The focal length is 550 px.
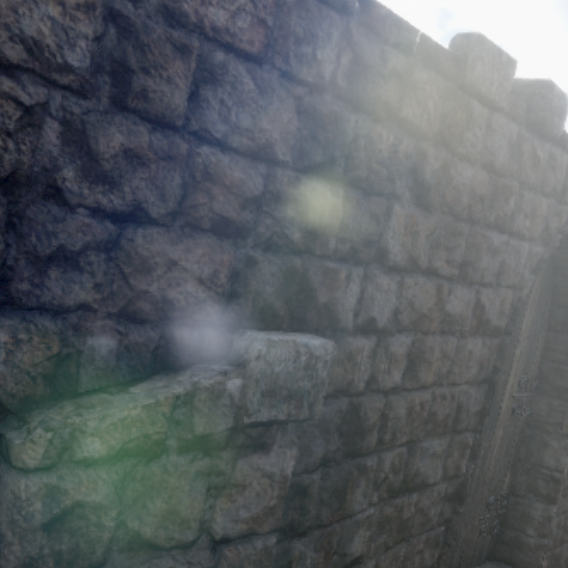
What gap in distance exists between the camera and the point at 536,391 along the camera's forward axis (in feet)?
20.3

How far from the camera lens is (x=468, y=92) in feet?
11.6

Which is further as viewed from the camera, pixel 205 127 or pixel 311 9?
pixel 311 9

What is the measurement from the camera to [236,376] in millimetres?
2395

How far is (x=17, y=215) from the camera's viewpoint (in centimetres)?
195

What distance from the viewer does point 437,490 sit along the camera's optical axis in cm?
455

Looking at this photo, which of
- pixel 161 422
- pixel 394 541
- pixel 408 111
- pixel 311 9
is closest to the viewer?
pixel 161 422

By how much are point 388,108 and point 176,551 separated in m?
2.50

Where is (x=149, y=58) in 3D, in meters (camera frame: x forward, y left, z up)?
(2.15, 0.55, 0.91)

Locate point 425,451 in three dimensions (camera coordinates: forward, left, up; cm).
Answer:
(427, -108, -127)

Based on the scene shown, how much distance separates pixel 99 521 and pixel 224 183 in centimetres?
148

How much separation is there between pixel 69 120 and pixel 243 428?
4.87 ft

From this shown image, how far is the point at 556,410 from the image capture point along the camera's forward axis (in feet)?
20.1

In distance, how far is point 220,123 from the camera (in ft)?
7.87

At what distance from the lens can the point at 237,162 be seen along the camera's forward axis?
249 cm

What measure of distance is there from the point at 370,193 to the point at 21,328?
1993 millimetres

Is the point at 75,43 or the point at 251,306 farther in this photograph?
the point at 251,306

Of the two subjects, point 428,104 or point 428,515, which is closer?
point 428,104

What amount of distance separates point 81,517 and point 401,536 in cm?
298

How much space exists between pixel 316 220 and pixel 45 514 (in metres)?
1.78

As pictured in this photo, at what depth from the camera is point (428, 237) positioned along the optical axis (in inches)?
144

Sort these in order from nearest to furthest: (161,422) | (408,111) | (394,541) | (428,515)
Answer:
(161,422)
(408,111)
(394,541)
(428,515)

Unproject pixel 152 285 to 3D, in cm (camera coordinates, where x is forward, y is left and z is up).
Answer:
(235, 57, 0)
